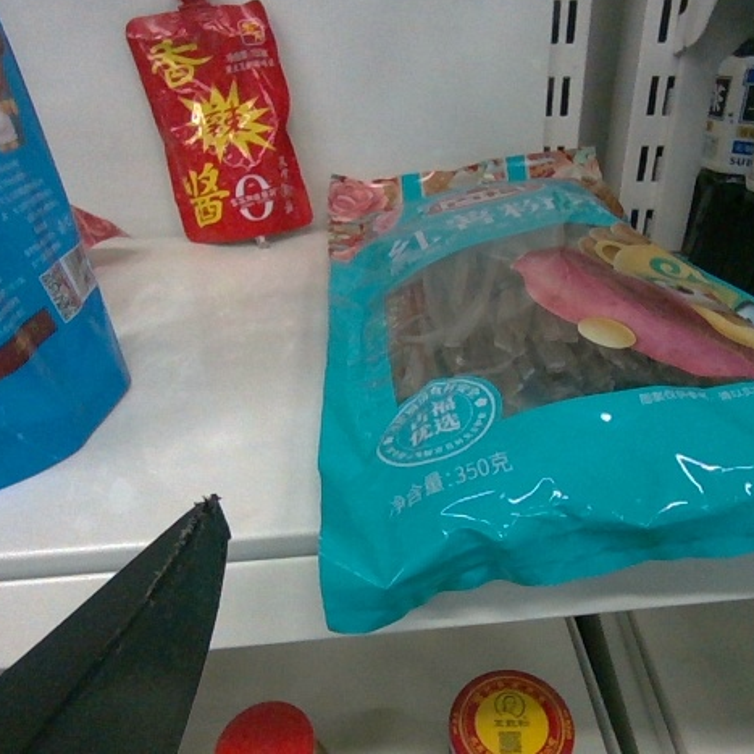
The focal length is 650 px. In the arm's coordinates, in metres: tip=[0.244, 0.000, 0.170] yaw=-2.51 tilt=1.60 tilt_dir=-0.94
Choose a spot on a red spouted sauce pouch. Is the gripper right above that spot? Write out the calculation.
Red spouted sauce pouch: at (220, 125)
Going straight down, the gripper lands: below the image
Gap right in the image ~ -0.146 m
Gap up in the image ~ 0.391 m
Image right, in the arm's axes = (cos(yaw), sin(yaw)) = (cos(-2.51), sin(-2.51)) = (-0.807, -0.590)
Image up, in the arm's axes = (-sin(yaw), cos(yaw)) = (0.590, -0.807)
Move = gap right * image right + gap up * image up = -0.146 * (-0.807, -0.590) + 0.391 * (0.590, -0.807) = (0.349, -0.229) m
Goal = tip + move = (0.244, 0.000) + (0.349, -0.229) = (0.593, -0.229) m
Distance to move = sqrt(0.349**2 + (-0.229)**2) = 0.417 m
Lined up (within 0.02 m)? 0.417 >= 0.02, so no
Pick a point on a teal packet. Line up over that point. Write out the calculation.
Teal packet: at (580, 414)
Going straight down, the gripper lands: below the image
Gap right in the image ~ 0.037 m
Gap up in the image ~ 0.091 m
Image right, in the arm's axes = (cos(yaw), sin(yaw)) = (cos(-2.51), sin(-2.51)) = (-0.807, -0.590)
Image up, in the arm's axes = (-sin(yaw), cos(yaw)) = (0.590, -0.807)
Move = gap right * image right + gap up * image up = 0.037 * (-0.807, -0.590) + 0.091 * (0.590, -0.807) = (0.024, -0.095) m
Goal = tip + move = (0.244, 0.000) + (0.024, -0.095) = (0.268, -0.095) m
Distance to move = sqrt(0.024**2 + (-0.095)**2) = 0.098 m
Lined up already (within 0.02 m)? 0.098 >= 0.02, so no
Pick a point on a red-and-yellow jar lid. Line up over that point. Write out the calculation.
Red-and-yellow jar lid: at (511, 714)
Going straight down, the gripper lands: below the image
Gap right in the image ~ 0.032 m
Gap up in the image ~ 0.142 m
Image right, in the arm's axes = (cos(yaw), sin(yaw)) = (cos(-2.51), sin(-2.51)) = (-0.807, -0.590)
Image up, in the arm's axes = (-sin(yaw), cos(yaw)) = (0.590, -0.807)
Move = gap right * image right + gap up * image up = 0.032 * (-0.807, -0.590) + 0.142 * (0.590, -0.807) = (0.058, -0.133) m
Goal = tip + move = (0.244, 0.000) + (0.058, -0.133) = (0.302, -0.133) m
Distance to move = sqrt(0.058**2 + (-0.133)**2) = 0.145 m
Lined up already (within 0.02 m)? 0.145 >= 0.02, so no
